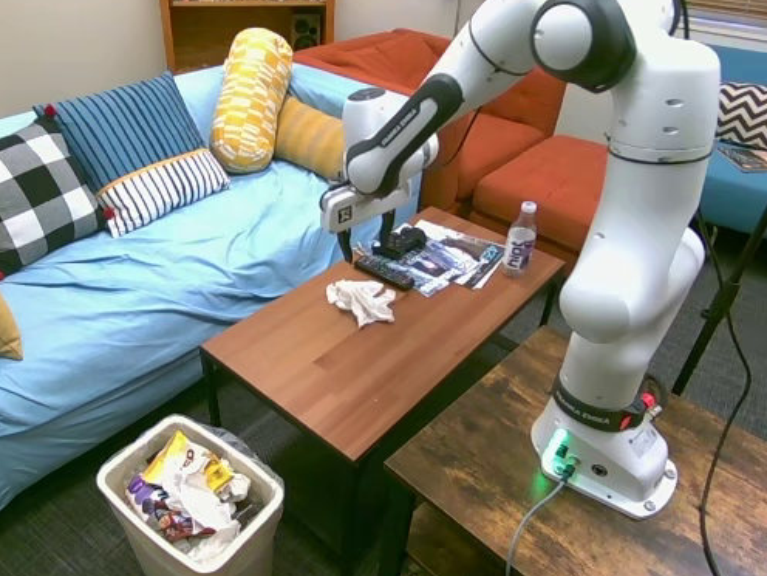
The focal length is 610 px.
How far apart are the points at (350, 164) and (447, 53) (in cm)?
22.8
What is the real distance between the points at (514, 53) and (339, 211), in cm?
44.7
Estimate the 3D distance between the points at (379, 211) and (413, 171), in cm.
19.7
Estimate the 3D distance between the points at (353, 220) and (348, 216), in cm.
1.8
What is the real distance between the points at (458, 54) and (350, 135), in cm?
27.8
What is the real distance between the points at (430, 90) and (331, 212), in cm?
34.3
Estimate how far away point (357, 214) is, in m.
1.175
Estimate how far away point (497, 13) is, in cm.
77.2
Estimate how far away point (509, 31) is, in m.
0.770
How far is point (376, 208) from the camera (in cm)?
119.5
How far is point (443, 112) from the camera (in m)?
0.856
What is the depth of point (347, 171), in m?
0.998
